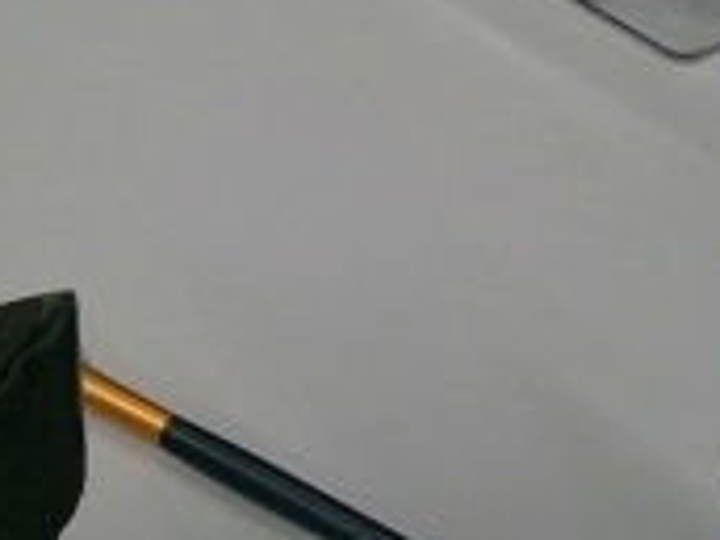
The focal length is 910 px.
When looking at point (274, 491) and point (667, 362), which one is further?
point (667, 362)

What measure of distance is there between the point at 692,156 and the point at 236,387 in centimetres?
14.2

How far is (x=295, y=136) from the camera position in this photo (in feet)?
0.858

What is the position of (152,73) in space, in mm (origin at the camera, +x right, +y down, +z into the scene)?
(-65, -62, 284)

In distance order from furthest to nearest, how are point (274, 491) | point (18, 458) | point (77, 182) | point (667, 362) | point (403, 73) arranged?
point (403, 73) → point (77, 182) → point (667, 362) → point (274, 491) → point (18, 458)

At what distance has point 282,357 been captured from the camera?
0.673ft

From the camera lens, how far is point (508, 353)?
0.205 meters

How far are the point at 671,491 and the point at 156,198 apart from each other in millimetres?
146

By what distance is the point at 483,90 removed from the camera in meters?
0.276

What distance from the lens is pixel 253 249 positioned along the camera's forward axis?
0.229 m

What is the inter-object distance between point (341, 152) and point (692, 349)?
0.106 metres

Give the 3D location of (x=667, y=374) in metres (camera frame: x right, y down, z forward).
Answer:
(0.067, 0.023, 0.202)

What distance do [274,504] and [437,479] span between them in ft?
0.109

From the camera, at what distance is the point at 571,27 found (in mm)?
300

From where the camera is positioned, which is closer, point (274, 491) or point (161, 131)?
point (274, 491)

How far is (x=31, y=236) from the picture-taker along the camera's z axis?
23.3cm

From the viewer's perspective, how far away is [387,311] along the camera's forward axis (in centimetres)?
21.4

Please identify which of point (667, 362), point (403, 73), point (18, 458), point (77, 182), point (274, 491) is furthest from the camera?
point (403, 73)

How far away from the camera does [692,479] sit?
183mm

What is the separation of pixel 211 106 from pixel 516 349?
4.83 inches

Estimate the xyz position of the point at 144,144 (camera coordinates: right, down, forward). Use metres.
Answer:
(-0.062, -0.036, 0.259)

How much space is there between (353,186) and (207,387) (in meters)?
0.074
